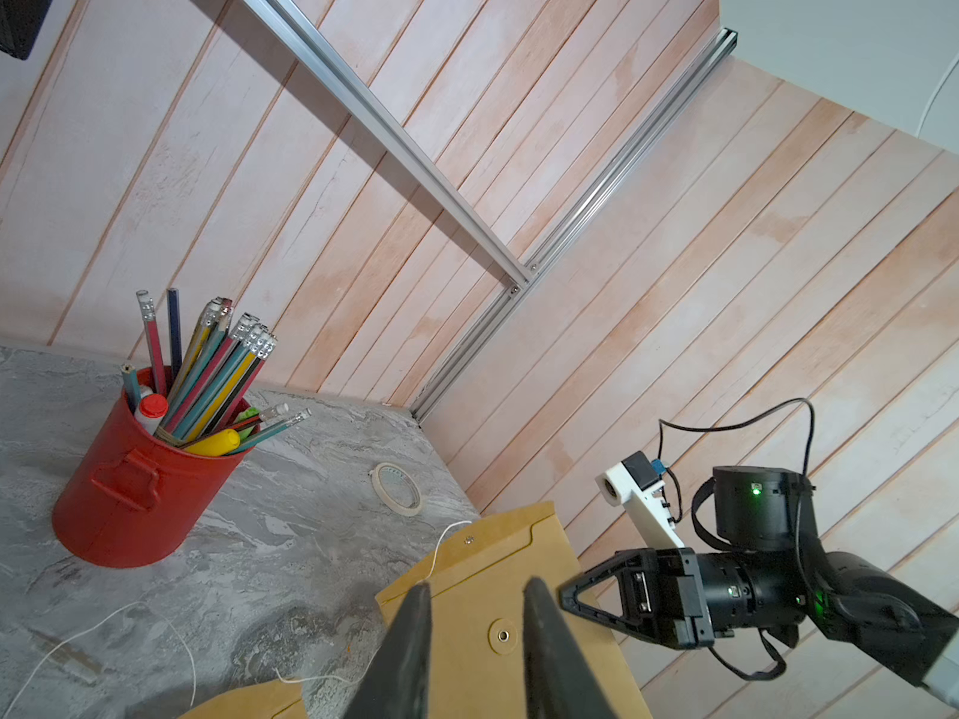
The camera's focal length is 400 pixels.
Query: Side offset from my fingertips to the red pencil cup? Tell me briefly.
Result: 232 mm left.
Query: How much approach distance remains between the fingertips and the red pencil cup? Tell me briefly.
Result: It's 147 mm.
